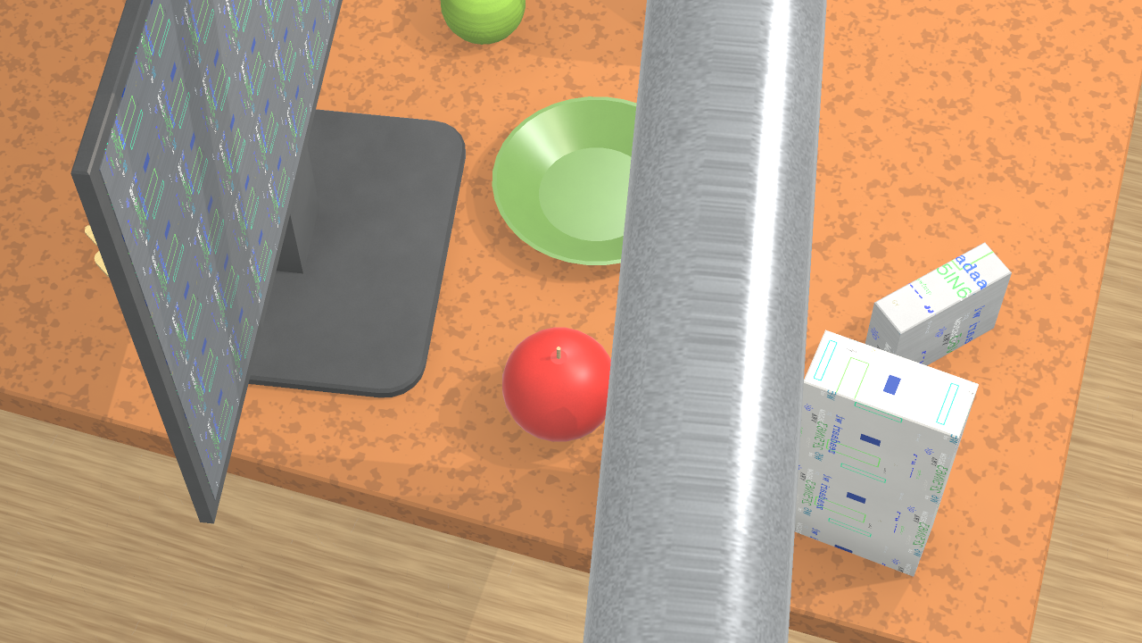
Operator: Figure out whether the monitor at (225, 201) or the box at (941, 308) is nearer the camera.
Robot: Going with the monitor.
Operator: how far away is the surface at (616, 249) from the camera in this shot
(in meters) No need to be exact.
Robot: I'd say 1.3 m.
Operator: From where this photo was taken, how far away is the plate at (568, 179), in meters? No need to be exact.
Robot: Somewhere near 1.4 m.
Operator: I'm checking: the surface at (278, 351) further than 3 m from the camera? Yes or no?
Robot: no
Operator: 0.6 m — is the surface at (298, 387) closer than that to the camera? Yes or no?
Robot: no
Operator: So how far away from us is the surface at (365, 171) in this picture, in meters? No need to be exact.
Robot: That's 1.4 m.
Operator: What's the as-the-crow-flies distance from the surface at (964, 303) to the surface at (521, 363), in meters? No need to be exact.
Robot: roughly 0.3 m
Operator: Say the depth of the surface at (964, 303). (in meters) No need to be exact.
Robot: Estimated at 1.2 m.
